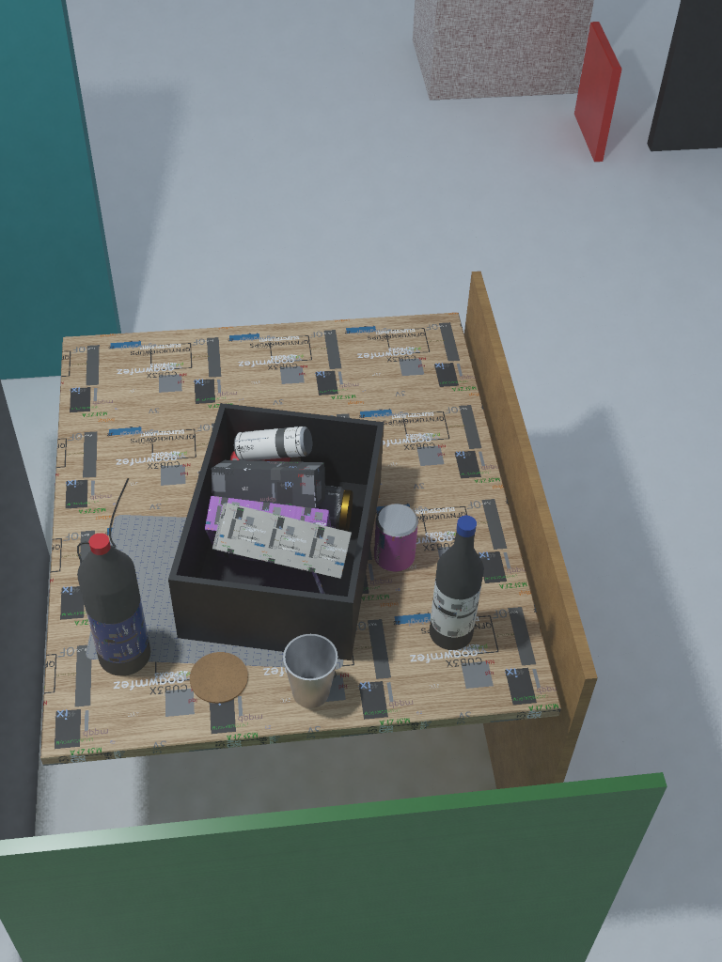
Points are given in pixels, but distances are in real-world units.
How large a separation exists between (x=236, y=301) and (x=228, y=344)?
1.265 meters

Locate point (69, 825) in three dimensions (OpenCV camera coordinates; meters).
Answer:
(-0.637, 0.752, 2.658)

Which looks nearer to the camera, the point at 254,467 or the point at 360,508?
the point at 254,467

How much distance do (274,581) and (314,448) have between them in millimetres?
266

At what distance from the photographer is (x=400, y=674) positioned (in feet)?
6.713

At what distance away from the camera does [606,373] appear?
11.886 feet

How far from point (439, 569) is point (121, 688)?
563 millimetres

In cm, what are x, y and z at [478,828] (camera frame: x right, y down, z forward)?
(15.2, 44.8, 157.2)

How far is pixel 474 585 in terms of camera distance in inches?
76.71

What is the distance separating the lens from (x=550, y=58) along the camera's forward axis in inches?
176.36

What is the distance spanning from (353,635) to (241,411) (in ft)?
1.540

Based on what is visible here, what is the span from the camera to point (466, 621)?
202.2 cm

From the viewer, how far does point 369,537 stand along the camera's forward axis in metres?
2.179

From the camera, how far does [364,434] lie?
220.8 centimetres

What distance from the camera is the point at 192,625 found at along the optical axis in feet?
6.710

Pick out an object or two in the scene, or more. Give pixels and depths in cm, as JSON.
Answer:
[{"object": "box", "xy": [281, 540], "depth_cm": 194.3}, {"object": "bottle", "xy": [457, 590], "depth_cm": 194.8}]

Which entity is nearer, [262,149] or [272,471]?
[272,471]
